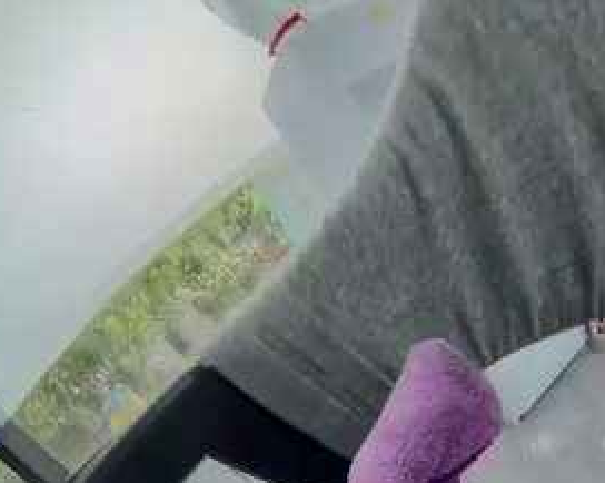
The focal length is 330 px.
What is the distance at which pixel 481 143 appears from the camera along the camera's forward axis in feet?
0.471

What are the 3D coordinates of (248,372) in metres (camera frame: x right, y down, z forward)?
(-0.027, 0.060, 0.153)

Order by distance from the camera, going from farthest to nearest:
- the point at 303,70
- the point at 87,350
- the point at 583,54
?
the point at 87,350 → the point at 303,70 → the point at 583,54

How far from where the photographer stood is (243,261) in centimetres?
121.4

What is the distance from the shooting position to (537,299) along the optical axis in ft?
0.478

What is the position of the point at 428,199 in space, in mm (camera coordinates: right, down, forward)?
(59, -22, 155)

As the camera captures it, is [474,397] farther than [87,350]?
No

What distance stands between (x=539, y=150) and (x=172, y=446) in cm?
21.8

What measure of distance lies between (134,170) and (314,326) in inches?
43.25

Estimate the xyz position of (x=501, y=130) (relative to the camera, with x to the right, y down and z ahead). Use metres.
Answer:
(0.087, -0.056, 0.138)

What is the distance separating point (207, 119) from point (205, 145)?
8.6 cm

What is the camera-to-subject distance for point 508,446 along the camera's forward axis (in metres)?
0.532

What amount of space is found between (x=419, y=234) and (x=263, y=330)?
0.286ft

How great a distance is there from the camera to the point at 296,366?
0.511 ft

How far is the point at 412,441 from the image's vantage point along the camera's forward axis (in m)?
0.080

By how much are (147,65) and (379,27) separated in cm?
88.8

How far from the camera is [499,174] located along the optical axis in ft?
0.469

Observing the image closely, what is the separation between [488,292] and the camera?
0.506 feet

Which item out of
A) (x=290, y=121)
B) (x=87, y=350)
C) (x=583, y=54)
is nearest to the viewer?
(x=583, y=54)

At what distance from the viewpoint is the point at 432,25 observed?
0.147 metres

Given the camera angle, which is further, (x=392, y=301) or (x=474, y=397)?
(x=392, y=301)

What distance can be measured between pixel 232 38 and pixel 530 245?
124.1 cm

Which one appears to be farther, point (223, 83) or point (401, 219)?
point (223, 83)
